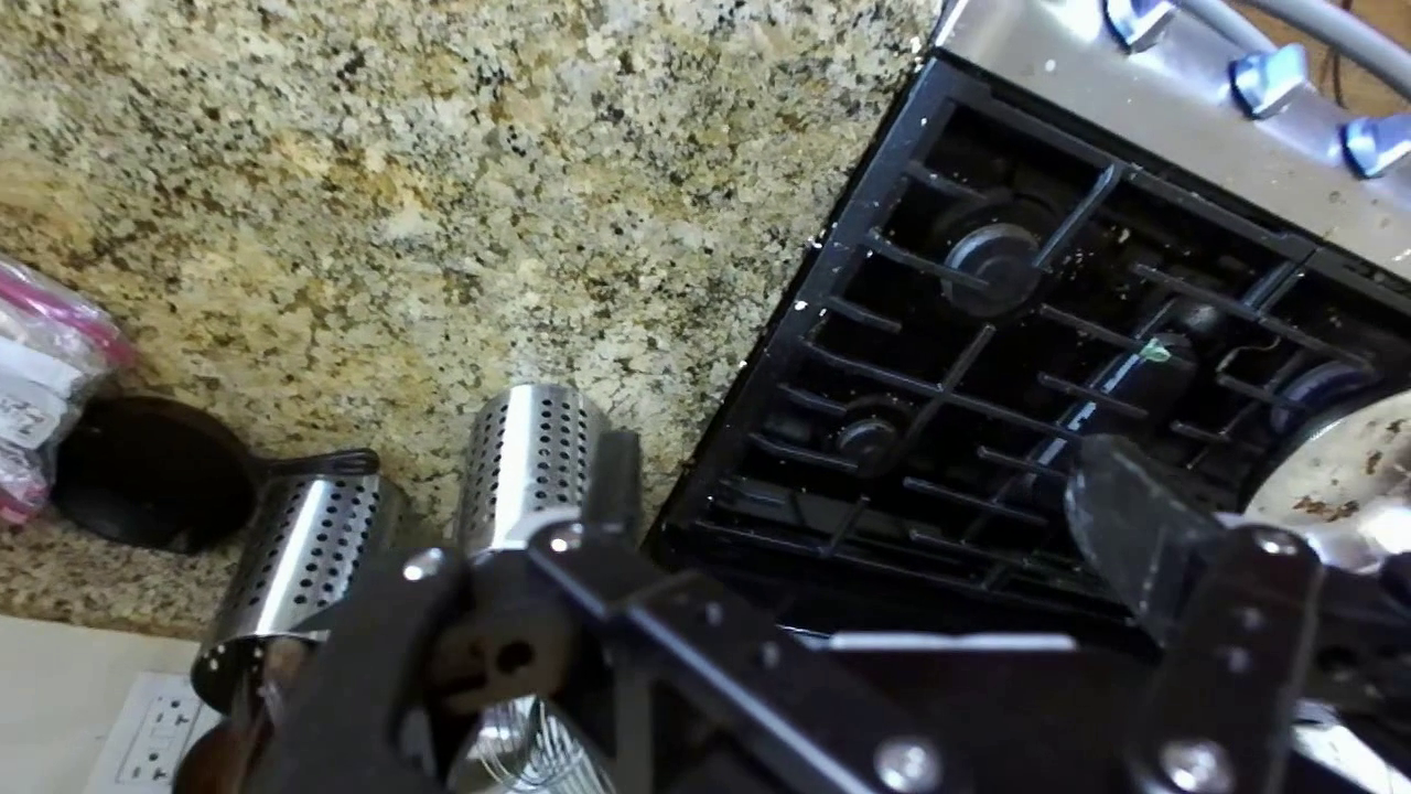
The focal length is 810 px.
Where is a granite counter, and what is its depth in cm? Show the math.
Location: (440, 199)
Edge pixels: (29, 263), (797, 263)
Span in the image = 797 - 29 = 768 px
True span ~ 54.3 cm
Distance from the camera = focal length * true span / span in the image = 810 * 54.3 / 768 = 57.3 cm
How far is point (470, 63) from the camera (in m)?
0.516
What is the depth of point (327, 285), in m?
0.596
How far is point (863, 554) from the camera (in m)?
0.830
